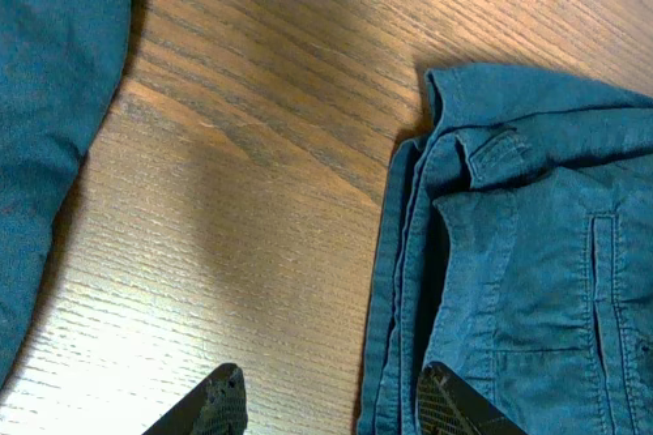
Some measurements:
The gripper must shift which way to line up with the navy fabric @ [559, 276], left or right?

Right, that's it.

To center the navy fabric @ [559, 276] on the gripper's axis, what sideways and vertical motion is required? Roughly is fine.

It's 13 cm right and 5 cm down.

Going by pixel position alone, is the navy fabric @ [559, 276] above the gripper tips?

Yes.

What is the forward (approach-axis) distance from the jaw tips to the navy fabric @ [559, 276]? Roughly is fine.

13 cm along the approach axis.

